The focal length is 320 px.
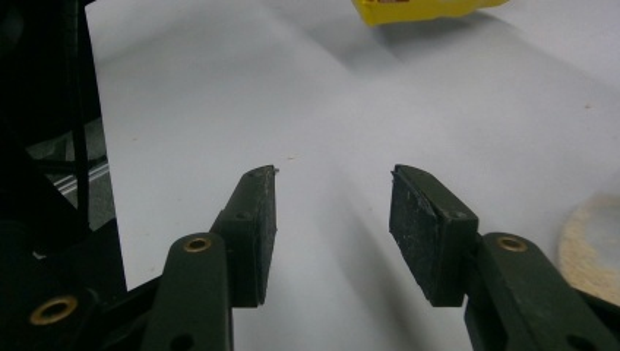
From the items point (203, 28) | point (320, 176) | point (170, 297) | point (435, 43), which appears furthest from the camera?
point (203, 28)

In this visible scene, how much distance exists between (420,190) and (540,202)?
81 millimetres

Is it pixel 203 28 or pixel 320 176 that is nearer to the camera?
pixel 320 176

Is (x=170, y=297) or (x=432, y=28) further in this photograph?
(x=432, y=28)

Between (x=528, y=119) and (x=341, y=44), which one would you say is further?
(x=341, y=44)

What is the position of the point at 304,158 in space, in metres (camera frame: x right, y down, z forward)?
(-0.002, -0.009, 0.170)

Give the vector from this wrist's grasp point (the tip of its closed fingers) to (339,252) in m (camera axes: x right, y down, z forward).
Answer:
(0.004, 0.027, 0.024)

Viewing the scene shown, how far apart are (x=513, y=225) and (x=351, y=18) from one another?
0.18 m

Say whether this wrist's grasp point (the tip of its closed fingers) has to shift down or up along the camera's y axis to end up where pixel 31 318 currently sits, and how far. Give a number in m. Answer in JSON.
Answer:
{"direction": "down", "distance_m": 0.018}

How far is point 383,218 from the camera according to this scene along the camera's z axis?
141mm

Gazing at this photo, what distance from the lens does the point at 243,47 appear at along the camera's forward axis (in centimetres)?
24.1

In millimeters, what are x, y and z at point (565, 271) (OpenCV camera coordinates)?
(92, 35, 114)

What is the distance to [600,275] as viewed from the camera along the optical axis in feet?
0.36

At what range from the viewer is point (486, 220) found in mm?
131

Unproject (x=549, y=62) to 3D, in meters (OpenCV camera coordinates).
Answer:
(0.130, -0.061, 0.171)

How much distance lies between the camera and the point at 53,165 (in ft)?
3.60

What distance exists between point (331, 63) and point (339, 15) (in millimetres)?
55

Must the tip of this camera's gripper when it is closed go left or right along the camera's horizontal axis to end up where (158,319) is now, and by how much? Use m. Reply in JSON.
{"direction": "left", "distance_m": 0.033}

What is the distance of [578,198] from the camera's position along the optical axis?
12.8 centimetres

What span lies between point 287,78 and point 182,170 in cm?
8.9

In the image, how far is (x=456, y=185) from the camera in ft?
0.47

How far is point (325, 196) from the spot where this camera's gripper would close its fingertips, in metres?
0.04

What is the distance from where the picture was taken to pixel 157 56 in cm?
25.8

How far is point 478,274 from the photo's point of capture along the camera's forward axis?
63 millimetres

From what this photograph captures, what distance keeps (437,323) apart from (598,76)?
0.492 feet

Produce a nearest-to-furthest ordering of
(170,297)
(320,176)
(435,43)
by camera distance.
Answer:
(170,297)
(320,176)
(435,43)

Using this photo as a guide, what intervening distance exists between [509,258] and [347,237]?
83mm
